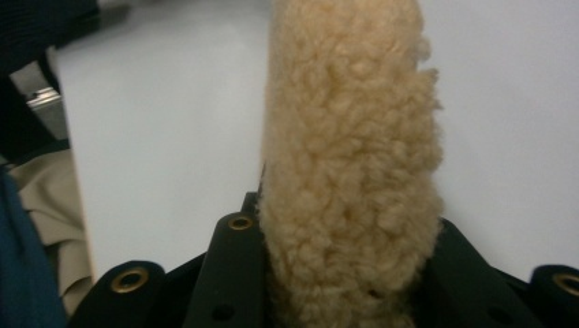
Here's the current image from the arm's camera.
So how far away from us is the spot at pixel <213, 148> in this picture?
7.8 inches
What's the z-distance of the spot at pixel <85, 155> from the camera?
8.0 inches
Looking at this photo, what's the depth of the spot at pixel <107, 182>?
7.5 inches
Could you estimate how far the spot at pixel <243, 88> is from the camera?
8.9 inches
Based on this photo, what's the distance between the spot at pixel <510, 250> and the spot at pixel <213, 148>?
7.1 inches
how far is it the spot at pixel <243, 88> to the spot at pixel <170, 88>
2.3 inches
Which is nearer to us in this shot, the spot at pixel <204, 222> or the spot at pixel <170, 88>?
The spot at pixel <204, 222>
